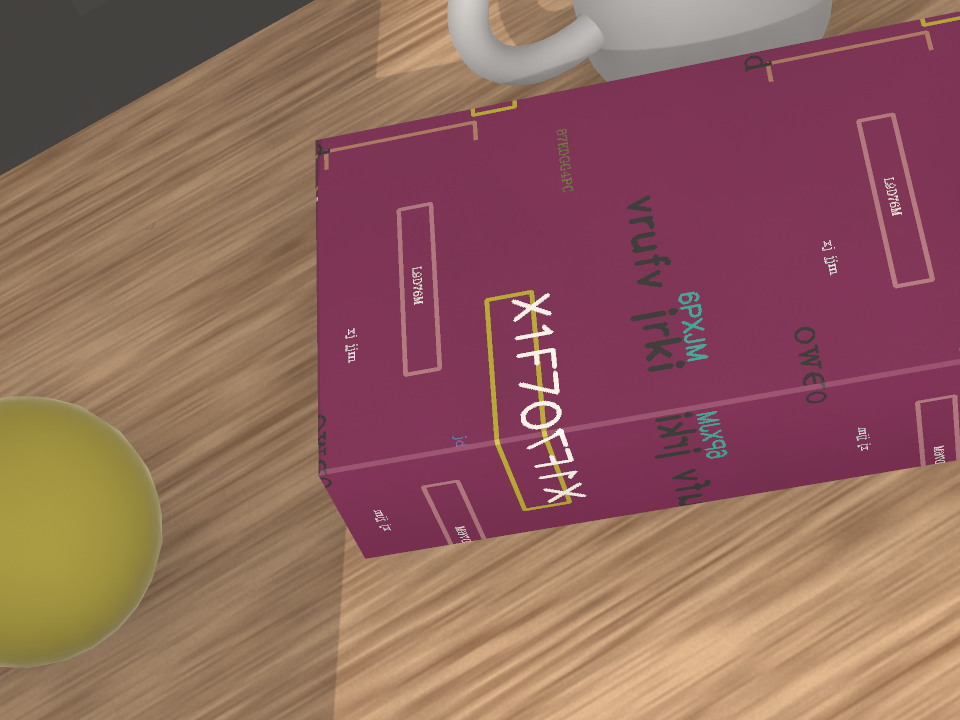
**Question:** What's the camera's distance to the point at (127, 417)?
**Answer:** 49.9 cm

**Question:** Along the camera's viewing axis, how much farther is the point at (479, 61) than the point at (945, 348)?
**Answer:** 7.9 cm

**Question:** What's the camera depth reading for the point at (58, 108)?
**Answer:** 179.1 cm

